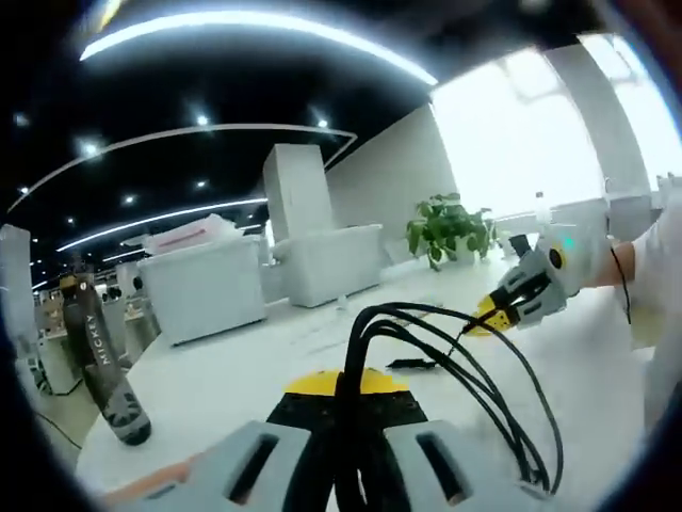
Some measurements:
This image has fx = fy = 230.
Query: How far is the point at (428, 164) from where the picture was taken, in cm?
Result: roughly 268.9 cm
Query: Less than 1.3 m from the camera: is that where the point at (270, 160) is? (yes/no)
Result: no
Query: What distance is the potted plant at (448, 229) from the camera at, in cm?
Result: roughly 85.1 cm
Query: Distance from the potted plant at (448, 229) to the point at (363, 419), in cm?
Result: roughly 90.2 cm
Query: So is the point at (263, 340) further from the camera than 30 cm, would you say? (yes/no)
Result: yes
